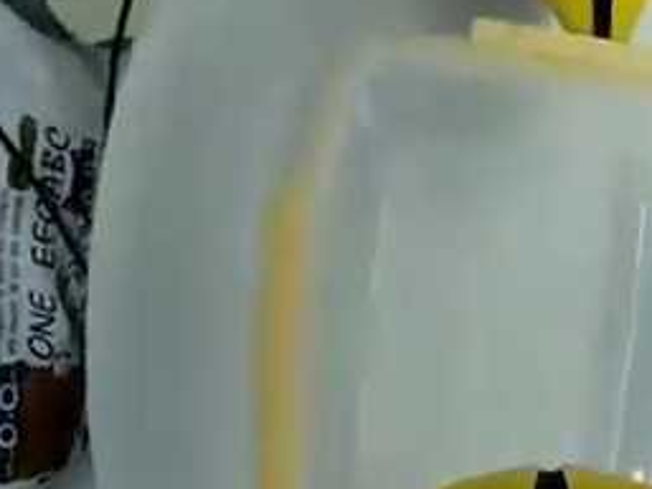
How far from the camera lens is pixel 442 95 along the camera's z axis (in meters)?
0.198

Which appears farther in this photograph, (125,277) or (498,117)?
(125,277)

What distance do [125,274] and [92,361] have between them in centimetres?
4.9

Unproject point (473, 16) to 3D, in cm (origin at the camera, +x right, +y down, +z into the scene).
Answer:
(5.3, -9.2, 19.6)

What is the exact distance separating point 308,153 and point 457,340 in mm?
93

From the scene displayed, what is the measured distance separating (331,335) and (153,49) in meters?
0.159

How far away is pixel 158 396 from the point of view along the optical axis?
232 mm

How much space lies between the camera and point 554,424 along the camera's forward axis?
0.180m

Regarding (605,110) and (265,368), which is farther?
(265,368)

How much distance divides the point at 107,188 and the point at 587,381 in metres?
0.228

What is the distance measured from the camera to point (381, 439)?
200 mm

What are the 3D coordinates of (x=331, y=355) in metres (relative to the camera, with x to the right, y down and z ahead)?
(0.001, 0.043, 0.207)

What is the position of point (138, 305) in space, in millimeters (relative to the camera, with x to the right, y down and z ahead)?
(-89, 27, 236)

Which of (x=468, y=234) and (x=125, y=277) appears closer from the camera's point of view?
(x=468, y=234)

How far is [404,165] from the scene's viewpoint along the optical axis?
0.659 feet

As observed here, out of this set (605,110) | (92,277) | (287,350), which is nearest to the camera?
(605,110)

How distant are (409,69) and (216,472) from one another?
188mm

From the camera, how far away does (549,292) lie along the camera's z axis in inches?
7.19

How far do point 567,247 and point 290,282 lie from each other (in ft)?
0.353

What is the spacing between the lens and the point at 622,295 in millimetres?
174

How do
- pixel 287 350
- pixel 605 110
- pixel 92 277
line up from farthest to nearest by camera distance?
pixel 92 277 > pixel 287 350 > pixel 605 110

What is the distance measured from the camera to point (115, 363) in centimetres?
24.1

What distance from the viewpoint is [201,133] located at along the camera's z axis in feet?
0.752
